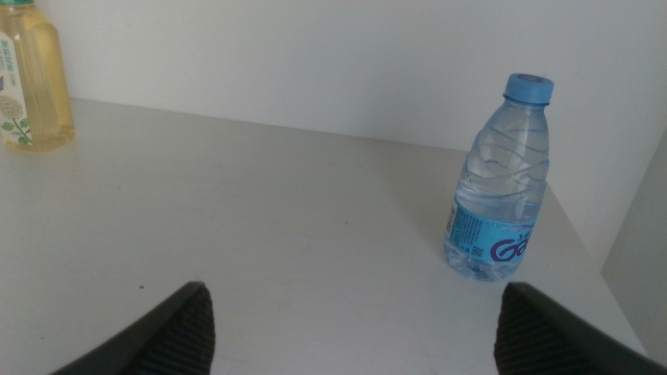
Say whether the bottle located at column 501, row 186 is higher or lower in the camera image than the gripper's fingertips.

Higher

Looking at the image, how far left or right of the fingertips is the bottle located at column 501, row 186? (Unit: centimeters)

Right 11.7 cm

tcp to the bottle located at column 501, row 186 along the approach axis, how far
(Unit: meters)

~0.227 m

